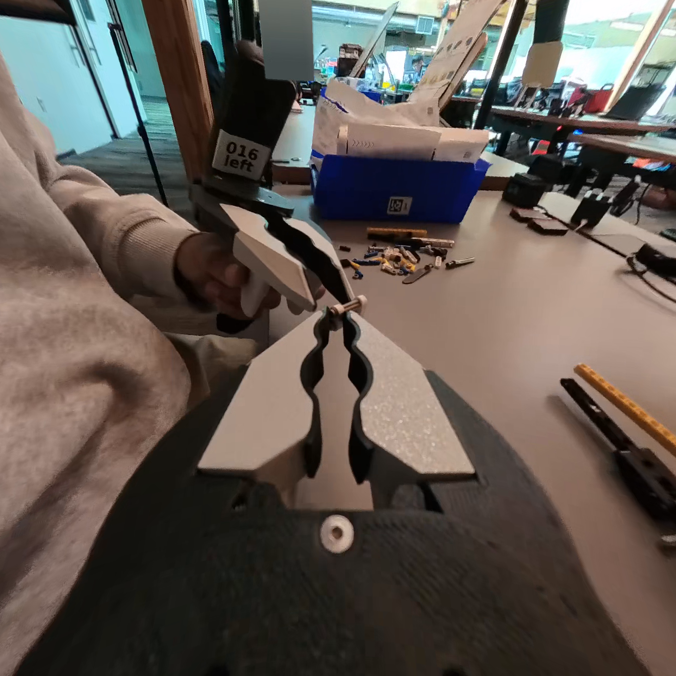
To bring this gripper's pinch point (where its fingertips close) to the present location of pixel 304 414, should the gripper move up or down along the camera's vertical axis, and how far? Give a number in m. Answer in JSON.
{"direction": "down", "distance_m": 0.035}

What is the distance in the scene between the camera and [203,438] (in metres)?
0.071

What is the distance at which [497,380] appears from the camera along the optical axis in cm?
25.8

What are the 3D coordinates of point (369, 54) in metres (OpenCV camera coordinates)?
(0.207, -1.838, 1.838)

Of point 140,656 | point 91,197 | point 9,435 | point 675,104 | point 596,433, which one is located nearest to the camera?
point 140,656

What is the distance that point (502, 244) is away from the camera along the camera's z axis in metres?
0.486

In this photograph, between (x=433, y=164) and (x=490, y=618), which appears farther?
(x=433, y=164)

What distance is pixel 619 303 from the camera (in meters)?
0.370

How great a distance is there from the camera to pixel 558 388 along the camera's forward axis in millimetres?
256

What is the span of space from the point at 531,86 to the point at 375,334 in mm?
3127

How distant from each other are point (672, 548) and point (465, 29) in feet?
4.740

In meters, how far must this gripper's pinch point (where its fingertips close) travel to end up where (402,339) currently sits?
0.154

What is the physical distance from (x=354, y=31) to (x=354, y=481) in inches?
278.17

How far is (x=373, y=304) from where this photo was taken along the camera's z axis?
1.089 ft

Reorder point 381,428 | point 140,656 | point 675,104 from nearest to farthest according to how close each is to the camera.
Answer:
point 140,656, point 381,428, point 675,104

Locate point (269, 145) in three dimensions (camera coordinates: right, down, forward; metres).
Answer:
(-0.054, -0.150, 0.222)

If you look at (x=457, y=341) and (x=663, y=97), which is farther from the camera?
(x=663, y=97)

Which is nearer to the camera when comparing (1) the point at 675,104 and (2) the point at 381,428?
(2) the point at 381,428

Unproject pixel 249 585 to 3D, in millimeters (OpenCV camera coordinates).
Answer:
(-14, 38, 44)

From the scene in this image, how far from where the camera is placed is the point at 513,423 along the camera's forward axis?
0.739 feet

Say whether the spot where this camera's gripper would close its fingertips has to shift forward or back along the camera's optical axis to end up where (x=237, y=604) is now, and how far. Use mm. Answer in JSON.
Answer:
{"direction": "back", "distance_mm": 111}

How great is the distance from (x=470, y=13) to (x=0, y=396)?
1567 mm

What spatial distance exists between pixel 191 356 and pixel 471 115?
483.8 cm

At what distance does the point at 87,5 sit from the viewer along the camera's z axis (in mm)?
3578

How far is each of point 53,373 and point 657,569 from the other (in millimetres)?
342

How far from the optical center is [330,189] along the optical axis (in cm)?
46.9

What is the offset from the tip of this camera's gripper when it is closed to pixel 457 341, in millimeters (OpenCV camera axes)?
(124, 18, 142)
